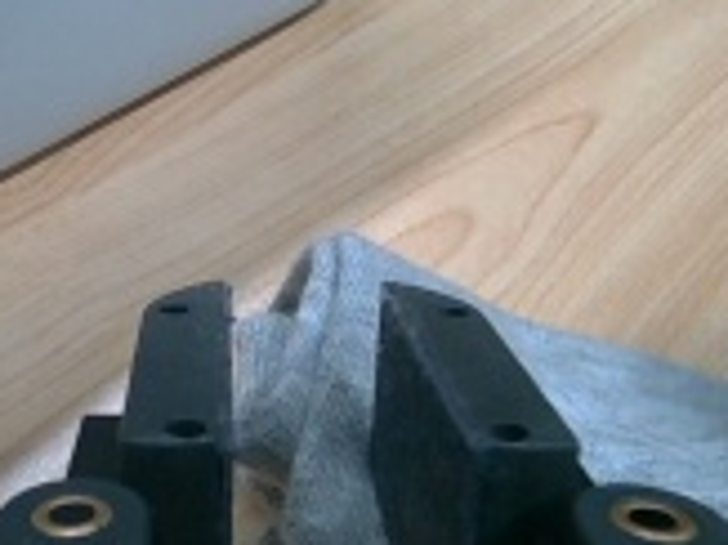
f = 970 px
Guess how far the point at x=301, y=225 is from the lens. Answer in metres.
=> 0.17 metres
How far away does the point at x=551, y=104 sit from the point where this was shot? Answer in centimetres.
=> 22 centimetres
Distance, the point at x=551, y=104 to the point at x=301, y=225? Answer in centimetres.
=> 7 centimetres
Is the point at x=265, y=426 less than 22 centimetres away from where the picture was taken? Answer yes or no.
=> Yes
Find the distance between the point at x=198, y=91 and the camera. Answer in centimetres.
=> 19 centimetres
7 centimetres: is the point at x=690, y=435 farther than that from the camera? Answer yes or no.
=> Yes
